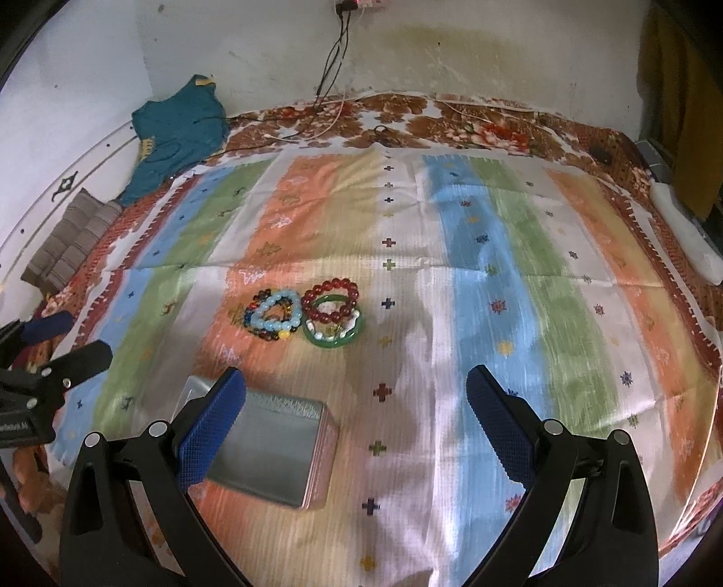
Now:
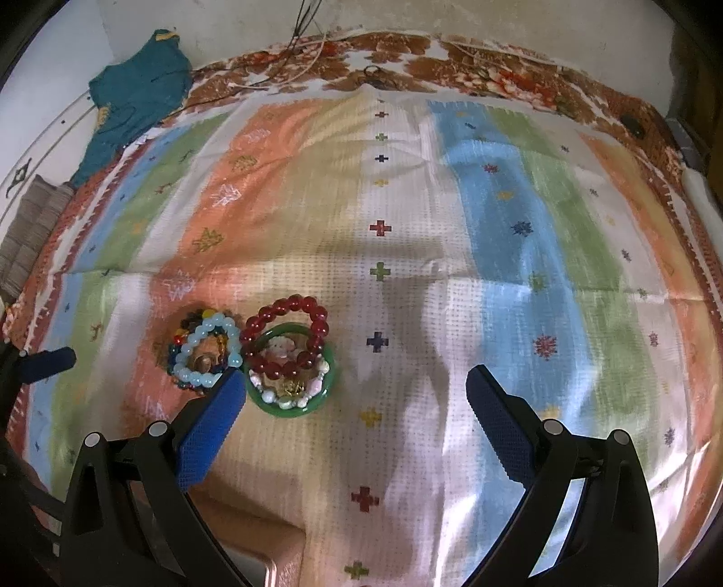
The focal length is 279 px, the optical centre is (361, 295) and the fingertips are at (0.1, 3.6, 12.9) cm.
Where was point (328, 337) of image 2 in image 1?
[358, 299]
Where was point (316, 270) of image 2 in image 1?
[349, 264]
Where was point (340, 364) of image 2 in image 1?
[366, 315]
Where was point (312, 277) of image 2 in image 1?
[347, 268]
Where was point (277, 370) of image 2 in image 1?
[326, 317]
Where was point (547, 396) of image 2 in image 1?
[501, 335]
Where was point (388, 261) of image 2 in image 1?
[393, 259]
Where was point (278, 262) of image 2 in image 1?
[325, 260]
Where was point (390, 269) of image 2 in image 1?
[395, 263]
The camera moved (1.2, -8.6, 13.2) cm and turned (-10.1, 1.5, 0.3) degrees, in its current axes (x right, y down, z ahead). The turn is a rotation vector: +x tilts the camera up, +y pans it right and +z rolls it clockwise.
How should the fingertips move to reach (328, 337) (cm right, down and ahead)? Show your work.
Match in image 1: (358, 299)
Lens distortion: small
With the camera's turn undone = (358, 299) rotated by (10.1, -1.5, -0.3) degrees = (350, 249)
Disparity in y = 249 - 337 = -88 px
Pixels from centre = 249 - 295 = -46 px
Depth = (focal length * move down - pixels from centre * move ahead) / disparity = (279 * (-8.6) - (-46) * 13.2) / (-88) = (-2399.4 - (-607.2)) / (-88) = -1792.2 / (-88) = 20.4 cm
Right of the camera = (x - centre x) * depth / focal length = (328 - 361) * 20.4 / 279 = -2.4 cm
Down from the camera = (y - centre y) * depth / focal length = (337 - 295) * 20.4 / 279 = 3.1 cm
From the fingertips = (right, down, depth) - fingertips = (-2.4, 3.1, 20.4) - (0.1, 3.6, 12.9) = (-2.5, -0.5, 7.5) cm
Would closing now pinch that exact spot? no
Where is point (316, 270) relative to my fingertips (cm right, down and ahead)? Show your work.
Match in image 1: (349, 264)
Lens distortion: small
With the camera's turn undone = (349, 264) rotated by (10.1, -1.5, -0.3) degrees = (341, 213)
Disparity in y = 213 - 270 = -57 px
Pixels from centre = 213 - 295 = -82 px
Depth = (focal length * move down - pixels from centre * move ahead) / disparity = (279 * (-8.6) - (-82) * 13.2) / (-57) = (-2399.4 - (-1082.4)) / (-57) = -1317 / (-57) = 23.1 cm
Right of the camera = (x - centre x) * depth / focal length = (316 - 361) * 23.1 / 279 = -3.7 cm
Down from the camera = (y - centre y) * depth / focal length = (270 - 295) * 23.1 / 279 = -2.1 cm
From the fingertips = (right, down, depth) - fingertips = (-3.7, -2.1, 23.1) - (0.1, 3.6, 12.9) = (-3.8, -5.7, 10.2) cm
Would closing now pinch that exact spot? no
